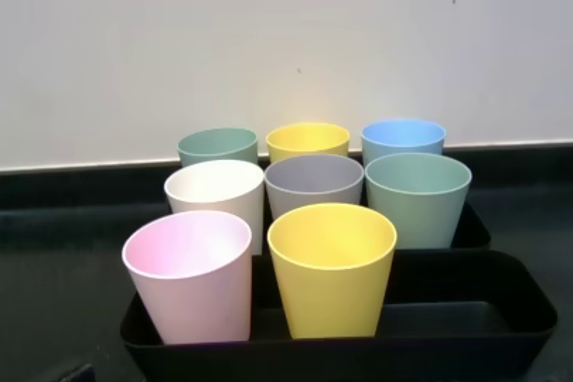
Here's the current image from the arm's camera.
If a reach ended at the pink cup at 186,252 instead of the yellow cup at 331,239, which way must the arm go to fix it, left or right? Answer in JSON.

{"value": "right"}

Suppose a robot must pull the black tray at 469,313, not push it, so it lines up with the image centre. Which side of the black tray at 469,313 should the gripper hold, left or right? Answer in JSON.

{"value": "left"}

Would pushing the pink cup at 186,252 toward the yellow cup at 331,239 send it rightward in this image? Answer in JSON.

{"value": "yes"}

